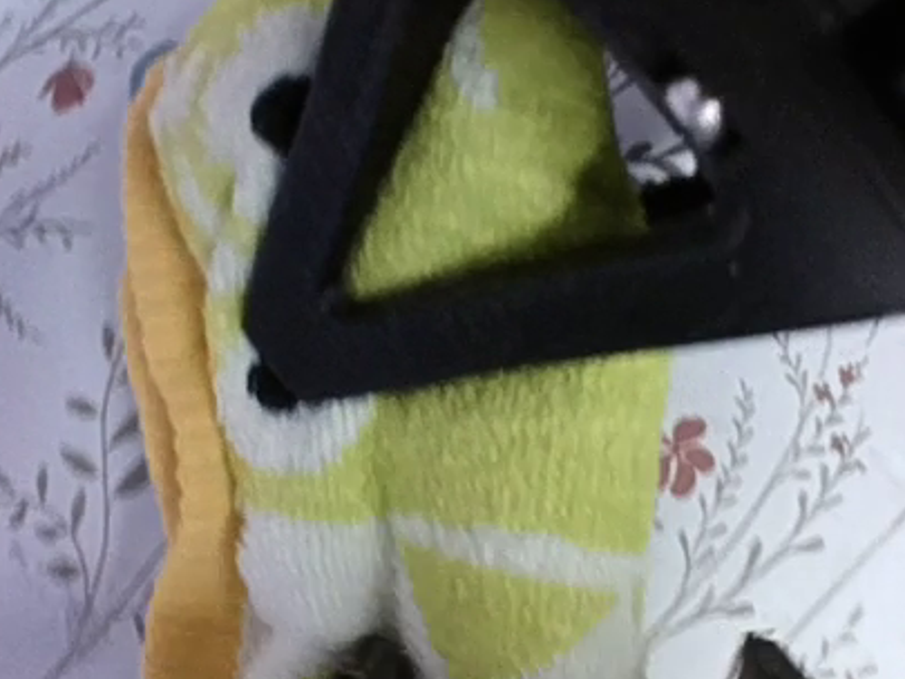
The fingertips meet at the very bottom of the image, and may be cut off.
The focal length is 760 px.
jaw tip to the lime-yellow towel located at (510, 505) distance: 1.4 inches
